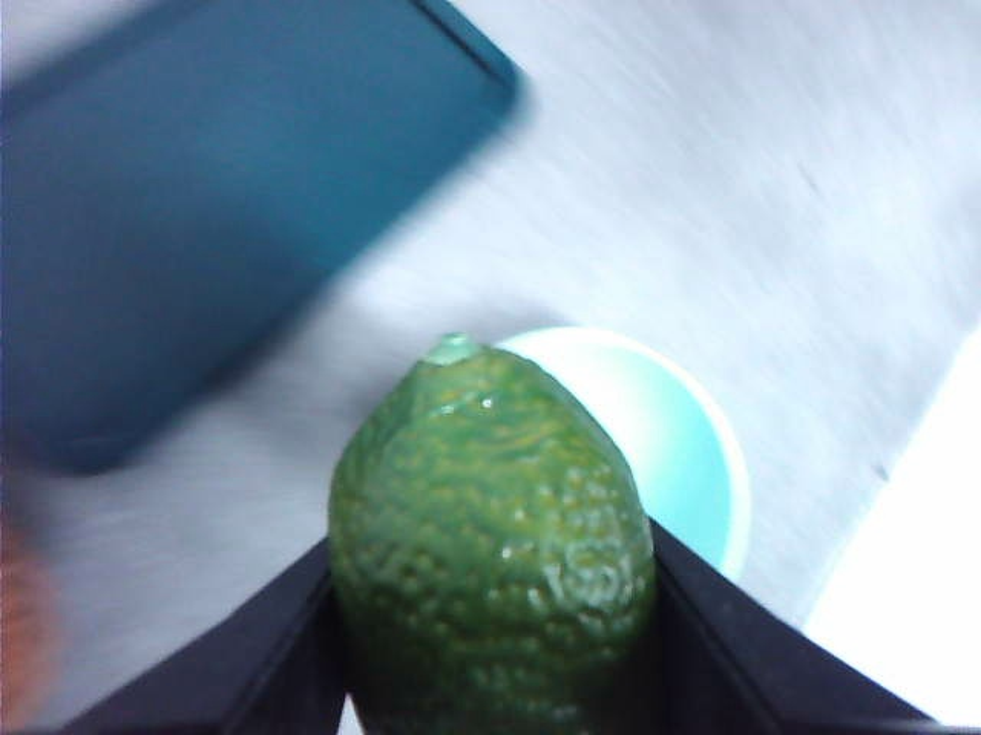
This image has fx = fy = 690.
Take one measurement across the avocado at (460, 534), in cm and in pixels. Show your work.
Actual span ≈ 4.4 cm
Opposite edges: (328, 534), (650, 534)
Span in pixels = 650 - 328 = 322 px
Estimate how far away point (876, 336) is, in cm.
35.8
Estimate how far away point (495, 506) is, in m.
0.084
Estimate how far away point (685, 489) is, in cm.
27.3
